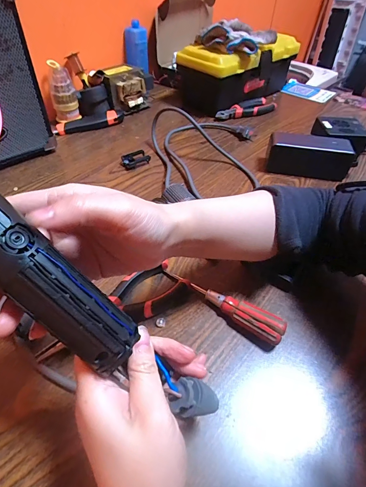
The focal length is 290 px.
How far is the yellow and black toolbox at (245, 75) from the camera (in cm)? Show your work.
Endpoints: (175, 69), (298, 53)
True size ≈ 28.8 cm
Apparent size = √((298 - 175)² + (69 - 53)²) = 124 px
Depth = focal length × true size / apparent size = 290 × 28.8 / 124 = 67.4 cm
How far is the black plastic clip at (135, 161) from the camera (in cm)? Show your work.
Endpoints: (121, 165), (149, 155)
True size ≈ 5.3 cm
Apparent size = √((149 - 121)² + (165 - 155)²) = 30 px
Depth = focal length × true size / apparent size = 290 × 5.3 / 30 = 51.2 cm
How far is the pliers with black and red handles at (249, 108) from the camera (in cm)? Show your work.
Endpoints: (215, 115), (276, 104)
True size ≈ 14.0 cm
Apparent size = √((276 - 215)² + (115 - 104)²) = 62 px
Depth = focal length × true size / apparent size = 290 × 14.0 / 62 = 65.5 cm
